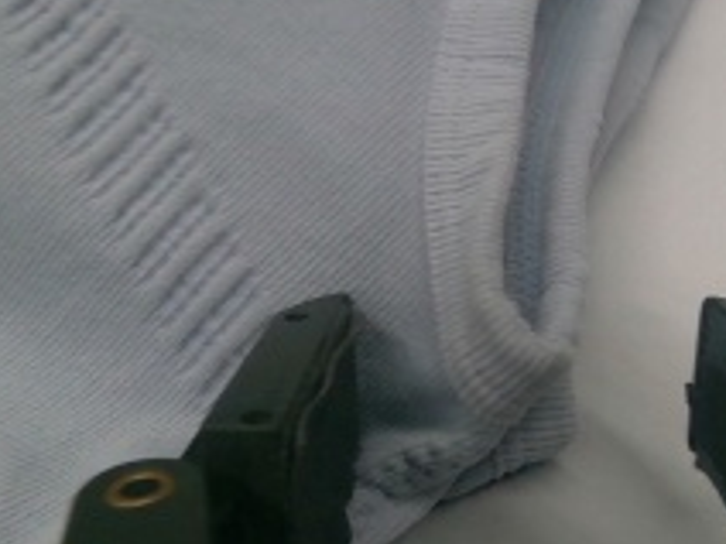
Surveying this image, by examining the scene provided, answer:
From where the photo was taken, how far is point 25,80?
0.337 ft

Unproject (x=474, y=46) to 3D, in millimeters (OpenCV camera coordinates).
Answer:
(15, -30, 98)

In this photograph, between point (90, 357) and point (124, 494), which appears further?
point (90, 357)

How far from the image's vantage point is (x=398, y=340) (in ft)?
0.293

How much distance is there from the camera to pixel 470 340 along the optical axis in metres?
0.085

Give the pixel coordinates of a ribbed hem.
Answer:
[491, 237]

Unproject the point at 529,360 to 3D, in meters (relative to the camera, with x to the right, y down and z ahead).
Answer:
(0.019, 0.010, 0.085)

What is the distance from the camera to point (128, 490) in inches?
2.52

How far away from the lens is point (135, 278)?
0.092 metres

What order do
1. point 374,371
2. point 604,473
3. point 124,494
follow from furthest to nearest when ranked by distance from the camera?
point 604,473 → point 374,371 → point 124,494

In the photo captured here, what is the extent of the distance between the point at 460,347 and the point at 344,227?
0.020 meters

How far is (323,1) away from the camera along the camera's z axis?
0.099 meters

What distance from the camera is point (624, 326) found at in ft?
0.418

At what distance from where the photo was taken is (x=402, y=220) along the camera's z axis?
0.091 m

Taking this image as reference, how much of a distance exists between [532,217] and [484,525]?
0.047m

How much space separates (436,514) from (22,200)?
71mm

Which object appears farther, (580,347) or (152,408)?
(580,347)

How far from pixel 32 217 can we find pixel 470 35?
0.059 metres
